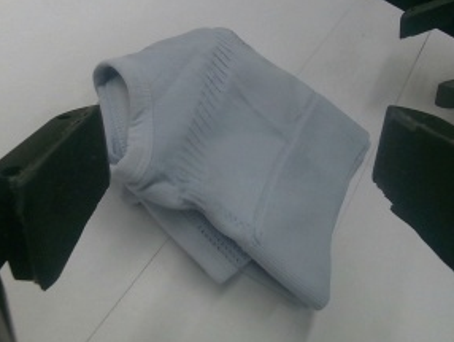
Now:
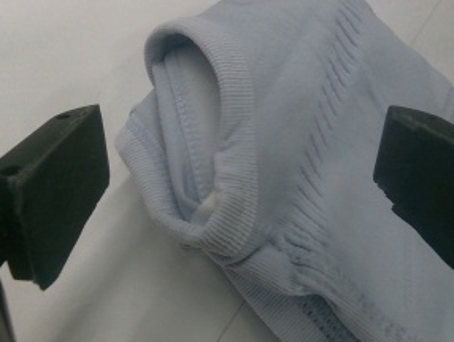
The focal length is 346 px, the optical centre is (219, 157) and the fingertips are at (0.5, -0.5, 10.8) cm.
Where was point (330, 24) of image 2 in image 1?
[209, 56]
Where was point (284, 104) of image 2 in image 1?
[173, 101]
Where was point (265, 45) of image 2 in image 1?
[162, 70]
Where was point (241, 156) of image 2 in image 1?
[143, 129]
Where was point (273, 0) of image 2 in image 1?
[173, 45]
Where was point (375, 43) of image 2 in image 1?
[243, 66]
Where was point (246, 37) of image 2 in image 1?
[149, 66]
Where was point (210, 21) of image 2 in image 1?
[128, 59]
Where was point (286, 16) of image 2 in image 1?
[178, 53]
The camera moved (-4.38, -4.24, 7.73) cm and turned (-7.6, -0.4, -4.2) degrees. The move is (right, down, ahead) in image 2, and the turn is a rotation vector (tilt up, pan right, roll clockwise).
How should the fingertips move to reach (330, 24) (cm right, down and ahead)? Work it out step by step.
Match in image 1: (209, 56)
Lens distortion: small
With the camera's turn undone = (209, 56) rotated by (7.6, 0.4, 4.2) degrees = (221, 4)
Parallax in x = 221 − 330 = -109 px
Pixels from centre = 221 − 219 = 2 px
Depth = (focal length × move right − pixels from centre × move ahead) ÷ parallax = (346 × (-4.38) − 2 × 7.73) ÷ (-109) = (-1515.48 − 15.46) ÷ (-109) = -1530.94 ÷ (-109) = 14.0 cm
Right of the camera = (x − centre x) × depth ÷ focal length = (330 − 219) × 14.0 ÷ 346 = 4.5 cm
Down from the camera = (y − centre y) × depth ÷ focal length = (24 − 157) × 14.0 ÷ 346 = -5.4 cm
Offset = (right, down, depth) − fingertips = (4.5, -5.4, 14.0) − (0.5, -0.5, 10.8) = (4.0, -4.9, 3.2) cm
Between the fingers? no
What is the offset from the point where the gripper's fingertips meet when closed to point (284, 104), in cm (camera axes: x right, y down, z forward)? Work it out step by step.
Match in image 1: (173, 101)
Lens distortion: small
With the camera's turn undone = (173, 101) rotated by (7.6, 0.4, 4.2) degrees = (180, 49)
Parallax in x = 180 − 284 = -104 px
Pixels from centre = 180 − 219 = -39 px
Depth = (focal length × move right − pixels from centre × move ahead) ÷ parallax = (346 × (-4.38) − (-39) × 7.73) ÷ (-104) = (-1515.48 − (-301.47)) ÷ (-104) = -1214.01 ÷ (-104) = 11.7 cm
Right of the camera = (x − centre x) × depth ÷ focal length = (284 − 219) × 11.7 ÷ 346 = 2.2 cm
Down from the camera = (y − centre y) × depth ÷ focal length = (104 − 157) × 11.7 ÷ 346 = -1.8 cm
Offset = (right, down, depth) − fingertips = (2.2, -1.8, 11.7) − (0.5, -0.5, 10.8) = (1.7, -1.3, 0.9) cm
Between the fingers? maybe
